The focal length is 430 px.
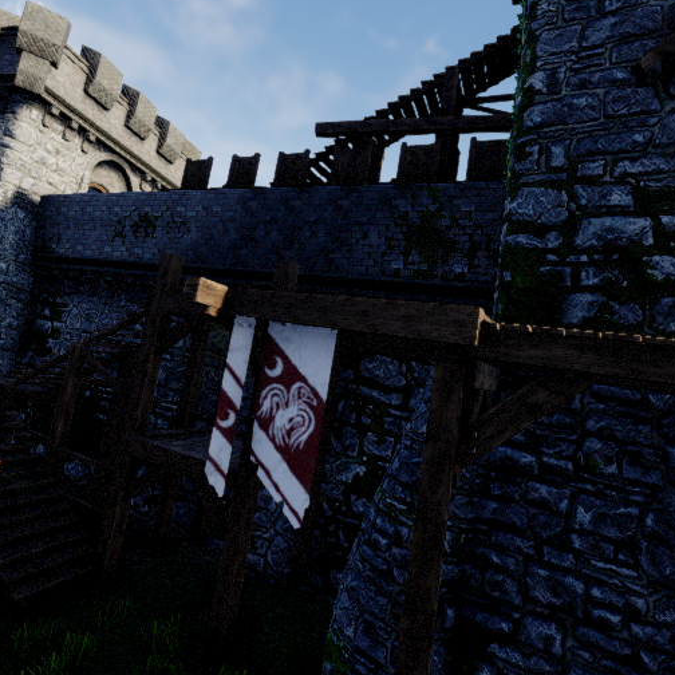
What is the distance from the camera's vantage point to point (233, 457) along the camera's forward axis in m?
9.30

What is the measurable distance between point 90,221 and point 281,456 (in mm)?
13704

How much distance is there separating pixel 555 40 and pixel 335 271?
21.5 feet

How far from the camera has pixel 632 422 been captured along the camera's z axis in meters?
6.25

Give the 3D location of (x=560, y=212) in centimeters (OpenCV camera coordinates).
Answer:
(377, -215, 728)

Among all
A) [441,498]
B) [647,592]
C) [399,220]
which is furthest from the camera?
[399,220]

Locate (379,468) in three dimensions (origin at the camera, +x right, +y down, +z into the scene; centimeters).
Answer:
(99, 309, 1067)

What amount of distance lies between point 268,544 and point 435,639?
250 inches

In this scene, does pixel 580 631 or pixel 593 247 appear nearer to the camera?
pixel 580 631

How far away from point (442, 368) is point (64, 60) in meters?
20.0

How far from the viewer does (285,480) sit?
6.05m

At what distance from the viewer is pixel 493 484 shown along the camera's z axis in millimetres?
6631

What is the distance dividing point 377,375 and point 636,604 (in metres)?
6.32

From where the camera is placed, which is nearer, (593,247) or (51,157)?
(593,247)

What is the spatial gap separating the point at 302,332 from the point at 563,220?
4.83 meters

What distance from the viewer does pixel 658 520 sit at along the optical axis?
5872 millimetres

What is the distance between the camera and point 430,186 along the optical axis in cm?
1047

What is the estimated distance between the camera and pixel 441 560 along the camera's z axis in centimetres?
478

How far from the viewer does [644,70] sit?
6.16 m

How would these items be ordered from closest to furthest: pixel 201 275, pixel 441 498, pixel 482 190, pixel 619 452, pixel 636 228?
pixel 441 498
pixel 619 452
pixel 636 228
pixel 482 190
pixel 201 275

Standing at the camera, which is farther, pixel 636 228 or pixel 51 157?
pixel 51 157

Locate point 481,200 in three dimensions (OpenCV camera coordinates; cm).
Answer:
(336, -325, 997)

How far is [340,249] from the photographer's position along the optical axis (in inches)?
440
